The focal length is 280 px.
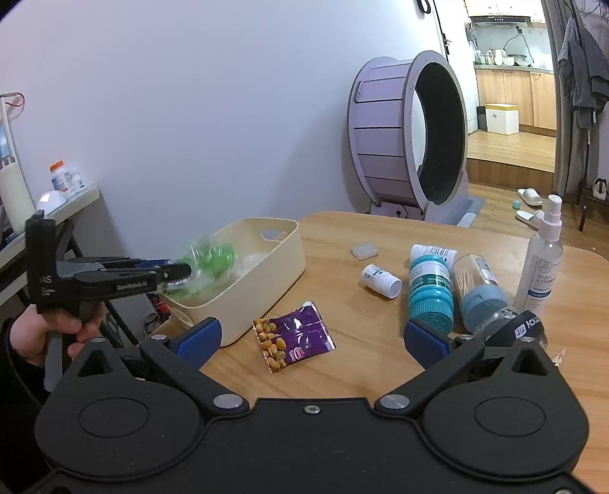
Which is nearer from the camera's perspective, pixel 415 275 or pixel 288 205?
pixel 415 275

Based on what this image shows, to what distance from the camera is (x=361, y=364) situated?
25.7cm

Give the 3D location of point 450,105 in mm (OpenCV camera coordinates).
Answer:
(793, -849, 1333)

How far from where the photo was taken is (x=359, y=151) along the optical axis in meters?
1.143

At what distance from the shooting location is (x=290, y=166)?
1113 millimetres

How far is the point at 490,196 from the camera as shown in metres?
1.562

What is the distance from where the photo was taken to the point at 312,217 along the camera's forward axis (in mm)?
571

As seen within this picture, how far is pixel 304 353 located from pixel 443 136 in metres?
1.662

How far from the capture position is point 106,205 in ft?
2.230

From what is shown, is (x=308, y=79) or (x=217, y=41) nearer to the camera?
(x=217, y=41)

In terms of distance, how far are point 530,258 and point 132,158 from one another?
93.6 centimetres

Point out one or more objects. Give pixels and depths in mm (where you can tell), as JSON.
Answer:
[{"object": "small clear box", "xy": [364, 249]}, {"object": "small white bottle", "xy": [380, 281], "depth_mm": 321}, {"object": "spray bottle", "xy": [542, 254], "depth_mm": 192}, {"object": "blue-capped jar", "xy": [480, 289], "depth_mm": 234}, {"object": "side shelf", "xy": [61, 205]}, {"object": "purple cat wheel", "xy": [412, 132]}]

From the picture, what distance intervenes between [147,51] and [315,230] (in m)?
0.784

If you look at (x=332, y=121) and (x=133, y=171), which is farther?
(x=332, y=121)

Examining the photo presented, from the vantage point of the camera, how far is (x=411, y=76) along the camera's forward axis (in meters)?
0.887

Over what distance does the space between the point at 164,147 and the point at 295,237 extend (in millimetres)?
663

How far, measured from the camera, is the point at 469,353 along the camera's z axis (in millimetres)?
77

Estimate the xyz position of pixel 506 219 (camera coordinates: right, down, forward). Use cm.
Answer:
(107.7, -18.7, 130.1)
